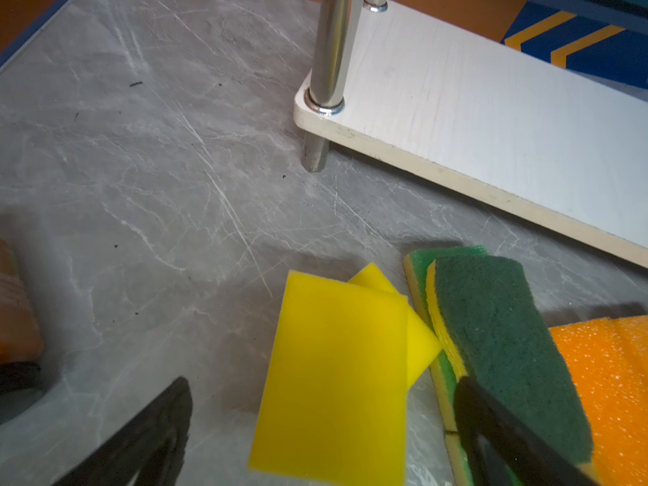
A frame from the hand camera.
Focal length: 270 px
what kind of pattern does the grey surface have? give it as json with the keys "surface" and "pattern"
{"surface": "grey", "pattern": "marble-like veins"}

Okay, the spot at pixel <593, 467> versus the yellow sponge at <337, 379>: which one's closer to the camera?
the yellow sponge at <337, 379>

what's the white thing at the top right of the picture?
a shelf with metal legs

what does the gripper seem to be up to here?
picking up a flat yellow piece

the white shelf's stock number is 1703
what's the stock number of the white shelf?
1703

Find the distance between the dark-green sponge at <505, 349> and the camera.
0.16 m

